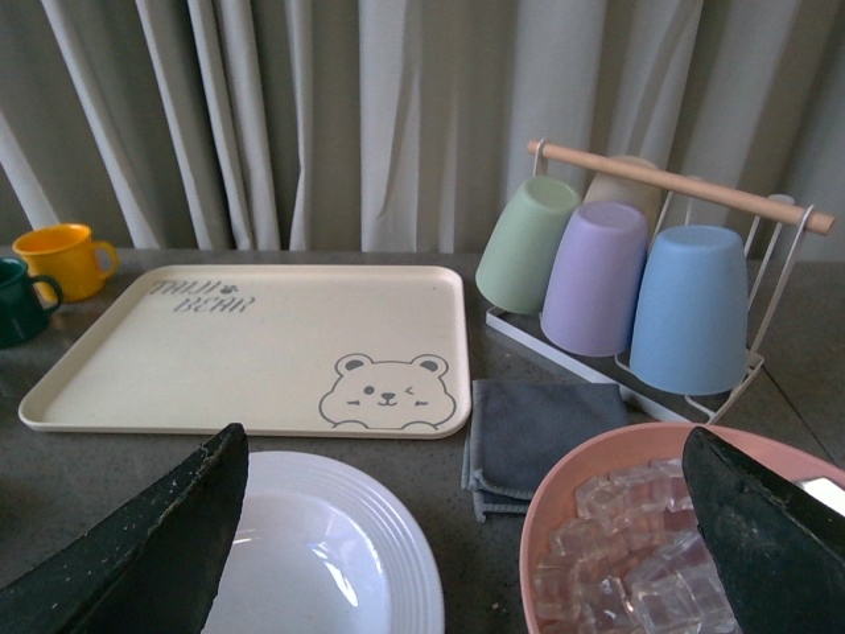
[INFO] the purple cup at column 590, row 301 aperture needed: 6.4 cm.
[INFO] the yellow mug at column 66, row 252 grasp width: 6.9 cm.
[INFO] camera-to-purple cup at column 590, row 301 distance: 39.0 cm.
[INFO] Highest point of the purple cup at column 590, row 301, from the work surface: 16.1 cm.
